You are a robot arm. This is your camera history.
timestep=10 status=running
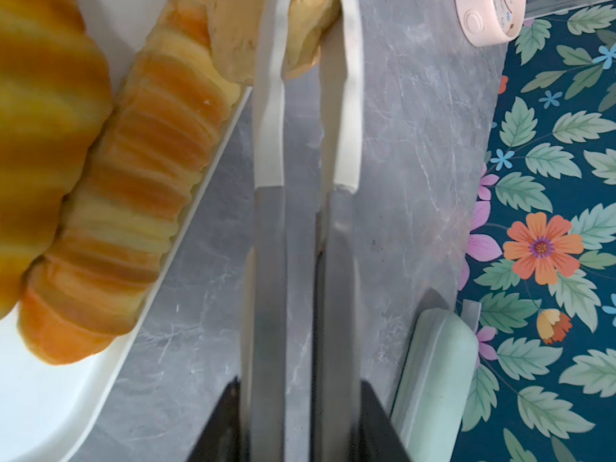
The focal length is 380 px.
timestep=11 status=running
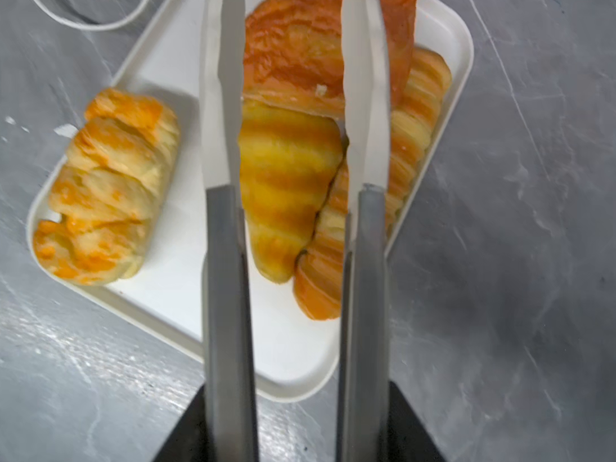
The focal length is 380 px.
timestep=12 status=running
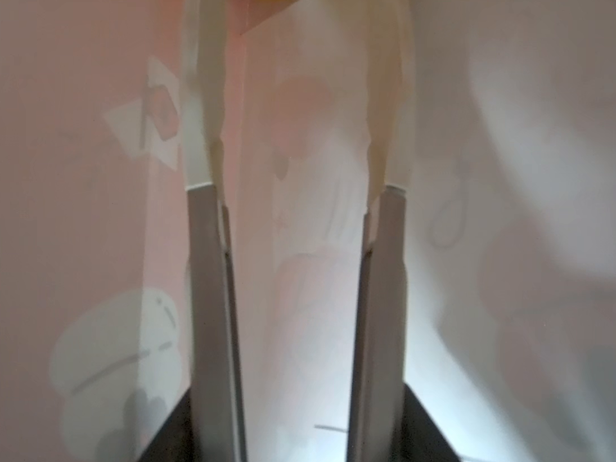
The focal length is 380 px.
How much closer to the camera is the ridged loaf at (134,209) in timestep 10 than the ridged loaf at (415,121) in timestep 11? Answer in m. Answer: 0.099
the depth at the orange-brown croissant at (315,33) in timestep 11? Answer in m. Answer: 0.204
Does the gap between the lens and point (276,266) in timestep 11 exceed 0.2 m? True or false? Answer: True.
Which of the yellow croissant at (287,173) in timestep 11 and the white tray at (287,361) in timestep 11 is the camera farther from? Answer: white tray
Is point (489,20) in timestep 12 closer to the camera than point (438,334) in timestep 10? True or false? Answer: True.
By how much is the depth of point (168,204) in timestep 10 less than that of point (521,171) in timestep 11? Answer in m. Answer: 0.145
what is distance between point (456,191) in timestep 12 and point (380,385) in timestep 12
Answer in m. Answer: 0.071
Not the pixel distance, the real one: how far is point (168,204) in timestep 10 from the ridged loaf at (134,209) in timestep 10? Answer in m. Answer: 0.016
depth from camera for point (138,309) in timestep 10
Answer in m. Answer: 0.181
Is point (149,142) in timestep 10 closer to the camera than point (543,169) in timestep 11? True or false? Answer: True.
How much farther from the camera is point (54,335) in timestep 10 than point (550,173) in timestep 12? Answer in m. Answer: 0.043
